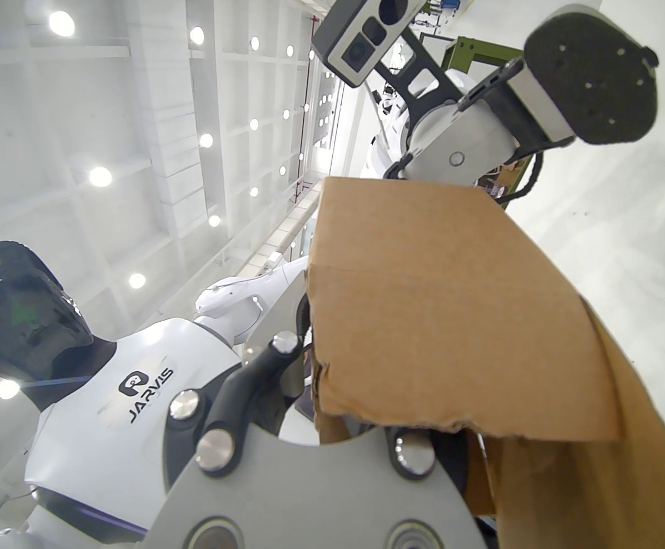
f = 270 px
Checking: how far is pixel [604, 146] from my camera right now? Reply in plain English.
Measured from the camera, pixel [604, 146] is 30.1 cm away.
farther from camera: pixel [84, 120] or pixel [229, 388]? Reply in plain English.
Of pixel [84, 120] and pixel [229, 388], the one sitting further away is pixel [84, 120].
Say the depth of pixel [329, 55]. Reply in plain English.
Pixel [329, 55] has a depth from the camera of 14.7 cm.
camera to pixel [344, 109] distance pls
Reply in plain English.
Looking through the camera, pixel [344, 109] is about 629.0 cm away.
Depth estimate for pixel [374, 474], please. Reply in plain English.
From the viewpoint of this photo, pixel [374, 474] is 5.2 cm away.
